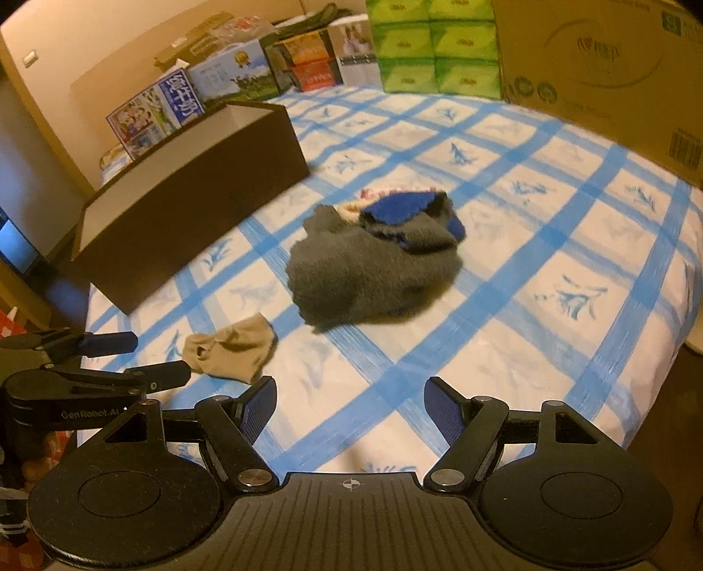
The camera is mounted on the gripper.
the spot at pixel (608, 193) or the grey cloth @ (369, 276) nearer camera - the grey cloth @ (369, 276)
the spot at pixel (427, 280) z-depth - 26.3 centimeters
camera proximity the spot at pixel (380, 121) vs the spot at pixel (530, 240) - the spot at pixel (530, 240)
